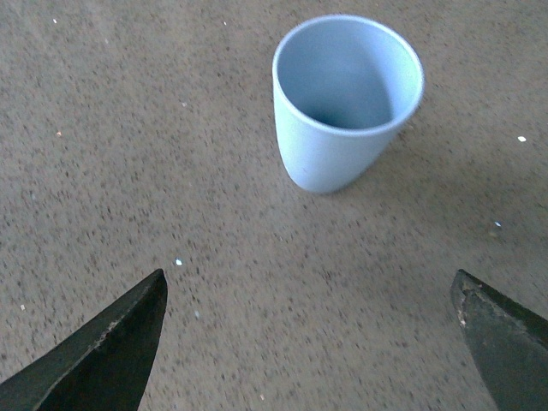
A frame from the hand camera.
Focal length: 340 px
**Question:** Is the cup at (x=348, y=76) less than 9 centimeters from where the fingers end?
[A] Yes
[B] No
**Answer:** [B] No

